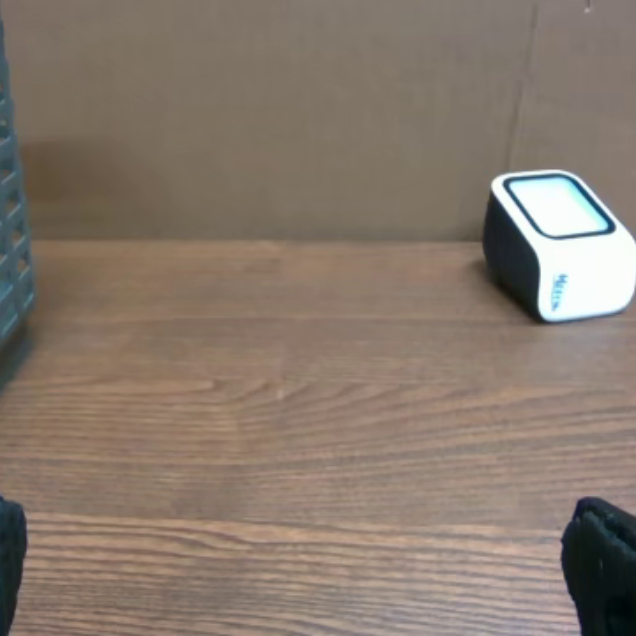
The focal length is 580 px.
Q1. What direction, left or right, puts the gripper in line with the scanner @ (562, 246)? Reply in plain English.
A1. To reach the scanner @ (562, 246), the hand has to go right.

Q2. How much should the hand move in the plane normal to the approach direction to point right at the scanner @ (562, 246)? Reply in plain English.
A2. To center the scanner @ (562, 246) on the tool axis, the gripper moves 214mm right and 73mm down.

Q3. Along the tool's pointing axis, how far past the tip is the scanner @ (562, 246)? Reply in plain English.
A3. In the pointing direction, the distance still to close between the jaws and the scanner @ (562, 246) is 355mm.

